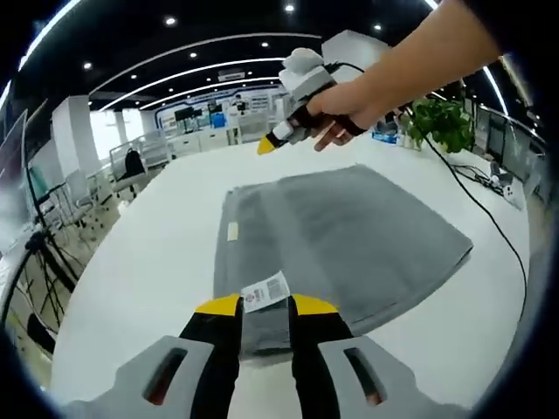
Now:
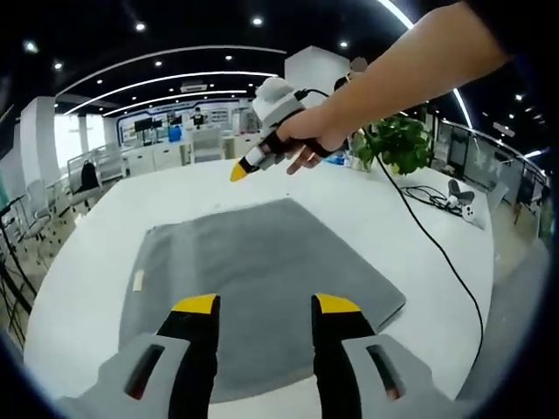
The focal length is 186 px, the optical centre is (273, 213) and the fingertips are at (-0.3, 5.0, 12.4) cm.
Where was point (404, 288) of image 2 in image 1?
[470, 236]
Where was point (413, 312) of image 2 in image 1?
[476, 260]
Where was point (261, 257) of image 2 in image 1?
[349, 209]
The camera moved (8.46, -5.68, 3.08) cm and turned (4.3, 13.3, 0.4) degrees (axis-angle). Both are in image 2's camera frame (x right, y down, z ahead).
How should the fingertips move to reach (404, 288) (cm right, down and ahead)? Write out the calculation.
In image 1: (470, 236)
Lens distortion: too large to triangulate
Estimated depth ≈ 21.5 cm
Right of the camera ≈ 20.1 cm
Down from the camera ≈ 11.5 cm
Offset = (right, down, depth) - fingertips = (20.1, 11.5, 21.5) - (-0.3, 5.0, 12.4) = (20.4, 6.5, 9.1) cm
Is that point where the fingertips would close? no
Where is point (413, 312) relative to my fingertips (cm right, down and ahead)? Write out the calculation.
In image 1: (476, 260)
Lens distortion: too large to triangulate
Estimated depth ≈ 17.4 cm
Right of the camera ≈ 19.4 cm
Down from the camera ≈ 13.7 cm
Offset = (right, down, depth) - fingertips = (19.4, 13.7, 17.4) - (-0.3, 5.0, 12.4) = (19.7, 8.7, 5.0) cm
Is that point where the fingertips would close? no
